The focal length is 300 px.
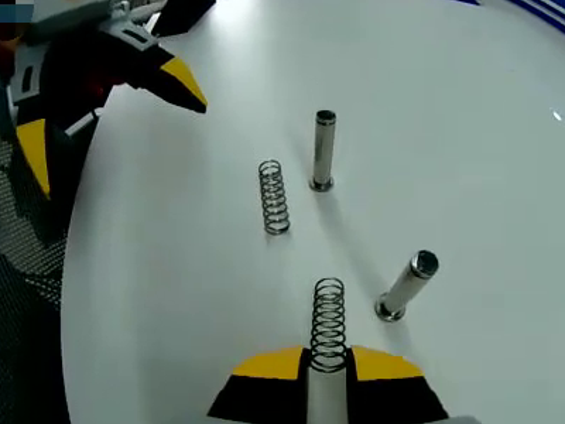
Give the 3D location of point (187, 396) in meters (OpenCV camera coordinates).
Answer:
(-0.054, 0.096, 0.131)

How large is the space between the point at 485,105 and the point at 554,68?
410mm

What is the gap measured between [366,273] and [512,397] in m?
0.123

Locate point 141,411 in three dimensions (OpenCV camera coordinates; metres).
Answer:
(-0.083, 0.108, 0.124)

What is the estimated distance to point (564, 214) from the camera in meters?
0.177

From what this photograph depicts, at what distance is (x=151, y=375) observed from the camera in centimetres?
13.7

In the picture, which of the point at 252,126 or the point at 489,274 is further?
the point at 252,126

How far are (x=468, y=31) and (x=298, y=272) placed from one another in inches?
23.66

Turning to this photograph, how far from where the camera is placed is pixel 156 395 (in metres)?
0.131

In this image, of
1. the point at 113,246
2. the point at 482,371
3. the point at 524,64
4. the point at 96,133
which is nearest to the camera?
the point at 482,371

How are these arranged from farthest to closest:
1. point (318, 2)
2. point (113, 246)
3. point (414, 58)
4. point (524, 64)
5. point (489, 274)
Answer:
1. point (318, 2)
2. point (524, 64)
3. point (414, 58)
4. point (113, 246)
5. point (489, 274)

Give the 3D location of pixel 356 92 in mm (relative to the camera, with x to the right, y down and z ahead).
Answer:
(72, -121, 277)

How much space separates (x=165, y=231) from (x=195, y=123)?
4.50 inches

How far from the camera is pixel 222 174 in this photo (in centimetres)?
21.9

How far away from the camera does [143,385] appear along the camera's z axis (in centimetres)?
13.4

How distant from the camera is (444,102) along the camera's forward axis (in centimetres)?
26.9

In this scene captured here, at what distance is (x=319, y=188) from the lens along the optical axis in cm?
20.3

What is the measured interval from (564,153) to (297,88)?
31.9 centimetres

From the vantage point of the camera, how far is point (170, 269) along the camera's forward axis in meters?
0.176

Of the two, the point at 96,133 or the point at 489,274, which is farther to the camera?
the point at 96,133

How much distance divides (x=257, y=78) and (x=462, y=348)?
12.13 inches

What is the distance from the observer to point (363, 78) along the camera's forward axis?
296 mm

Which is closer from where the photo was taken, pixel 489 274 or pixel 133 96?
pixel 489 274
